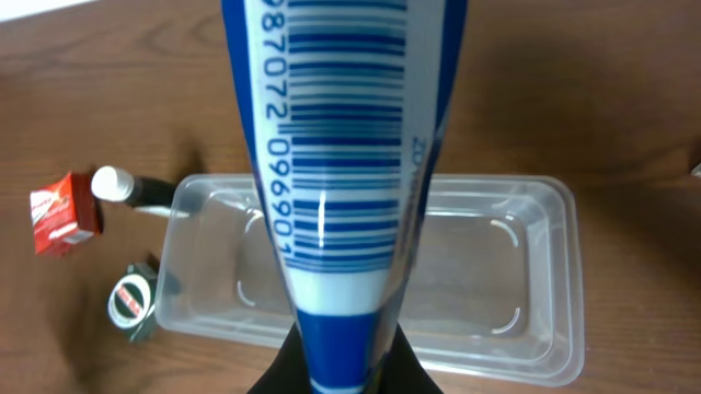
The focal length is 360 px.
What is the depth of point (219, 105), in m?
0.456
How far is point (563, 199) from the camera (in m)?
0.237
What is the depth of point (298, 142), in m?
0.051
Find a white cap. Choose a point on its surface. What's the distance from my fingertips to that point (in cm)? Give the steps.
Where the fingertips would meet: at (346, 326), depth ≈ 9.5 cm
White cap: at (113, 181), depth ≈ 32.6 cm
Forward = object depth - fingertip depth = 32.6 - 9.5 = 23.1 cm
Right of the fingertips ≈ -21.6 cm
Down from the fingertips ≈ -4.8 cm
Straight-line distance = √(forward² + right² + down²) = √(23.1² + (-21.6)² + (-4.8)²) = 32.0 cm
